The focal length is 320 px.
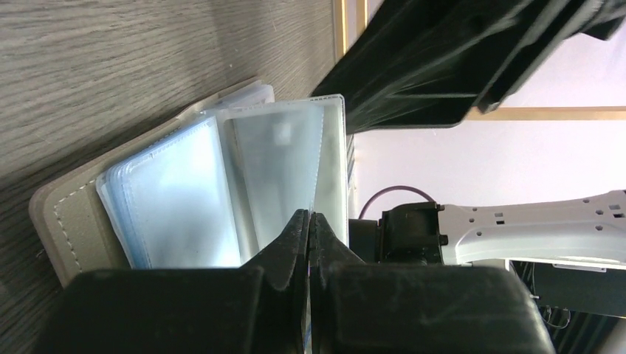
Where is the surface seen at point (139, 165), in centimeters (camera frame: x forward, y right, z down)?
(8.9, -4.9, -0.4)

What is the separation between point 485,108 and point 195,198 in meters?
0.155

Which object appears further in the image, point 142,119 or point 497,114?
point 497,114

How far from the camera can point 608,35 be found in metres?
0.187

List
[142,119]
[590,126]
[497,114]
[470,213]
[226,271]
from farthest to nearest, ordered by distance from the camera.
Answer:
[590,126] > [497,114] > [470,213] > [142,119] > [226,271]

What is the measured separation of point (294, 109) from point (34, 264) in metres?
0.101

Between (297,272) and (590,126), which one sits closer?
(297,272)

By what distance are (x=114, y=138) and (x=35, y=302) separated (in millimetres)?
48

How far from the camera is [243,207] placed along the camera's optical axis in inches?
6.13

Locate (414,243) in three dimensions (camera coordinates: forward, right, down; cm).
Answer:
(38.2, 12.2, 7.7)

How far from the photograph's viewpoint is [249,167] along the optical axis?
0.495ft

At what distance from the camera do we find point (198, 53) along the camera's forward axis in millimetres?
140

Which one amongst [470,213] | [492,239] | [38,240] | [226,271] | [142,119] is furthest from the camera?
[470,213]

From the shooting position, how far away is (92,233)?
8.2 cm

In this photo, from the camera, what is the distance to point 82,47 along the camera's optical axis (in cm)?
8.7

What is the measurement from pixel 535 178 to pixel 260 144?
70.3cm

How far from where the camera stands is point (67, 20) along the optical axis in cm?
8.3

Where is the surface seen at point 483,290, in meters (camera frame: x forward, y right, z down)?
(0.033, 0.018, 0.012)

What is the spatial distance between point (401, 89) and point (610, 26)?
13.8 cm

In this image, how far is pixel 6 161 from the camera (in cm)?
7.1

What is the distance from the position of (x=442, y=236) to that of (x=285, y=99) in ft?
0.827

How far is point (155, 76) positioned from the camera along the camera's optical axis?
114mm

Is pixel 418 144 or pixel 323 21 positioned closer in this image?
pixel 323 21
